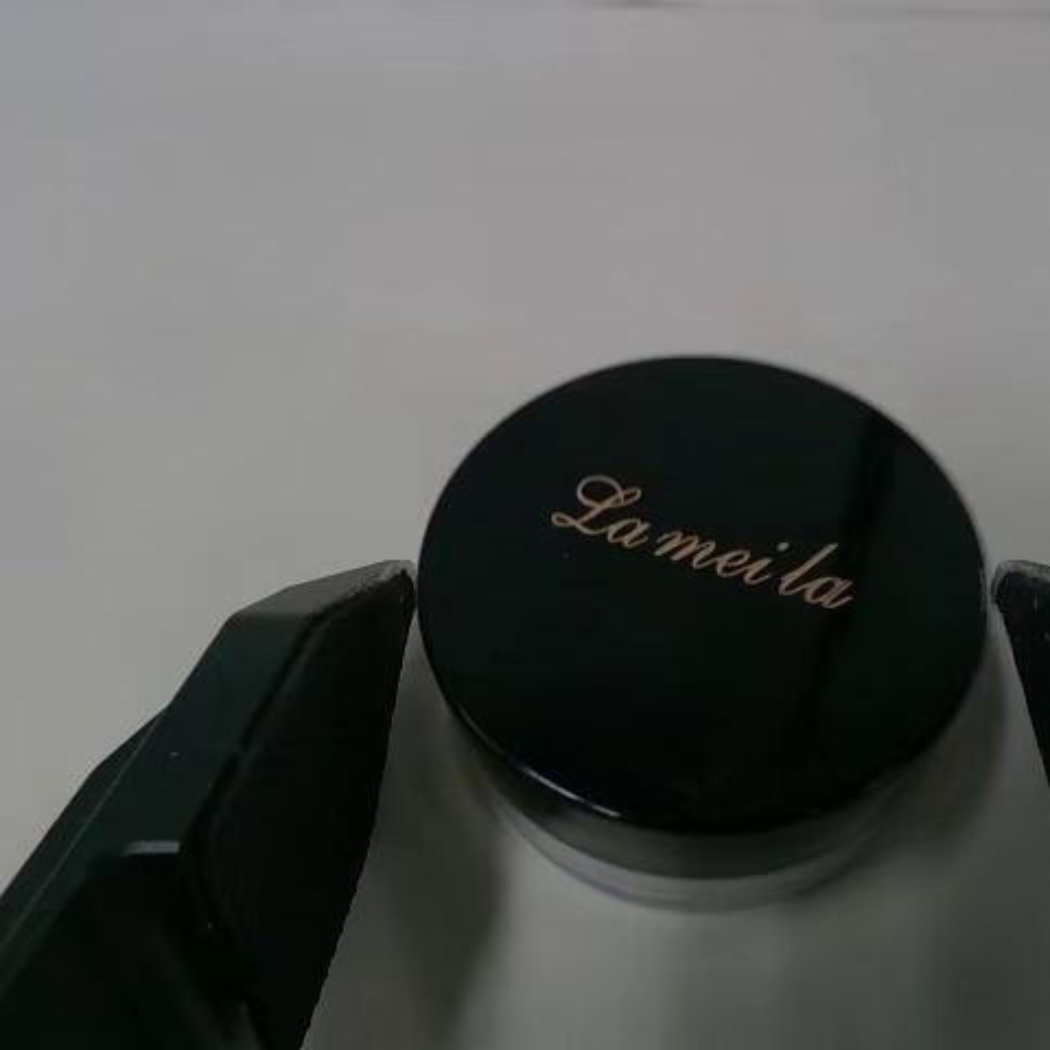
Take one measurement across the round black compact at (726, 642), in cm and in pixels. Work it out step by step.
Physical size ≈ 5.2 cm
Edges: (473, 452), (904, 775)
Size in the image = √((904 - 473)² + (775 - 452)²) = 539 px
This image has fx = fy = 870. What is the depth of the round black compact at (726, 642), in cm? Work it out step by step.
Depth = focal length · physical size / size in the image = 870 · 5.2 / 539 = 8.4 cm
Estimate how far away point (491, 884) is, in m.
0.089
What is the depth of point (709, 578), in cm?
8.0
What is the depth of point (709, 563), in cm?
8.1
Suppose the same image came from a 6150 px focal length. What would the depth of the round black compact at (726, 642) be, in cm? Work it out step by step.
Depth = focal length · physical size / size in the image = 6150 · 5.2 / 539 = 59.3 cm
